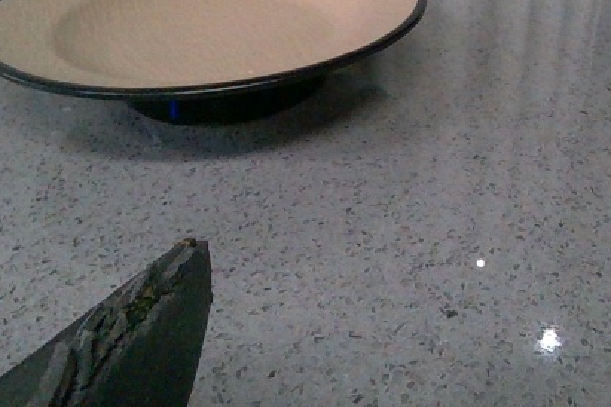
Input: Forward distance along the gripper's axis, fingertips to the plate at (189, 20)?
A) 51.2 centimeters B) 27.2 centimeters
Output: B
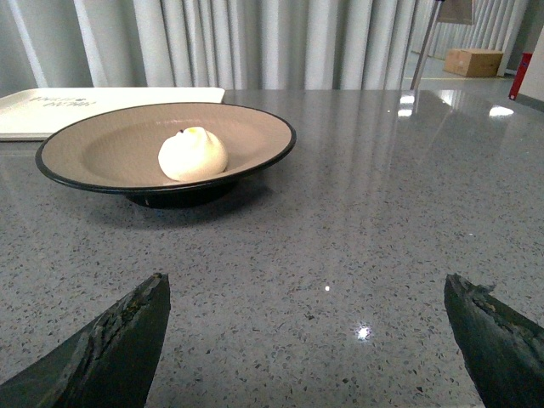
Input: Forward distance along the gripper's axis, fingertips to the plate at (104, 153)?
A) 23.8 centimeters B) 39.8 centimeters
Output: A
